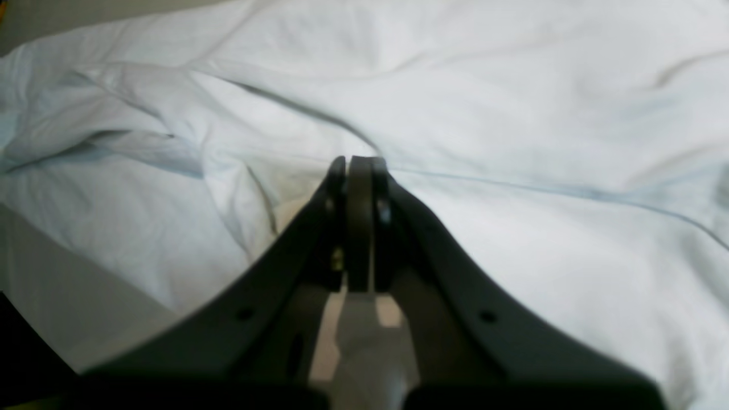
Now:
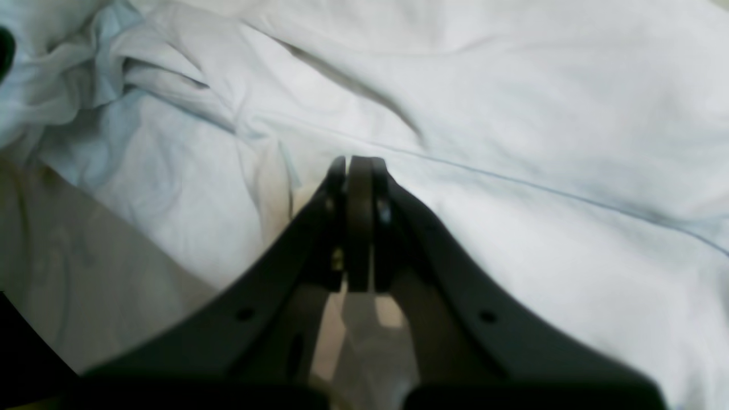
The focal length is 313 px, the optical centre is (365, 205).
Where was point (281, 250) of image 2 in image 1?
on the gripper
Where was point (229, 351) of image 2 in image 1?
on the gripper
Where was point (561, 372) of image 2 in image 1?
on the gripper
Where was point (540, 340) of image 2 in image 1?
on the gripper
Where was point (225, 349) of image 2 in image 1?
on the gripper
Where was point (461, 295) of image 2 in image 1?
on the gripper
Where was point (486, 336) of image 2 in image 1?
on the gripper
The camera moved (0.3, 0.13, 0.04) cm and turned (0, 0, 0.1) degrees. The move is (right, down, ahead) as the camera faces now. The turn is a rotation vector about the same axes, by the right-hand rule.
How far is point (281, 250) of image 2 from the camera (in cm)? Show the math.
Match in image 1: it moves with the camera, so can't triangulate
Depth by eye: about 7.5 cm
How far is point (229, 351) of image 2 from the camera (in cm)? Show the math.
Match in image 1: it moves with the camera, so can't triangulate
Depth by eye: about 4.9 cm
